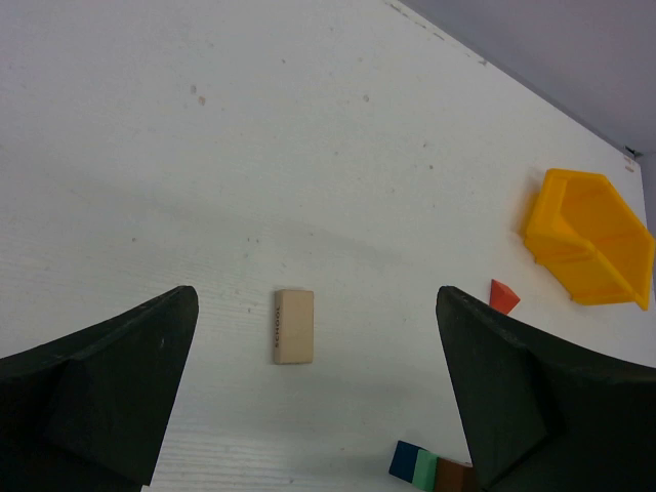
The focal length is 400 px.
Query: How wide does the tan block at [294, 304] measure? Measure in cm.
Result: 3.2 cm.
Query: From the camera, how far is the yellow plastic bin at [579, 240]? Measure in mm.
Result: 461 mm.
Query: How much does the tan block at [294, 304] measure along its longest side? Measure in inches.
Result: 2.3 in.
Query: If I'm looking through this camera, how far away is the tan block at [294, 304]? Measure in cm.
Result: 32.9 cm.
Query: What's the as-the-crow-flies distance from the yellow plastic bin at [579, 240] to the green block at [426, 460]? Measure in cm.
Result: 30.6 cm.
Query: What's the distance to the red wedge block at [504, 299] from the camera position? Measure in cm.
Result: 47.1 cm.
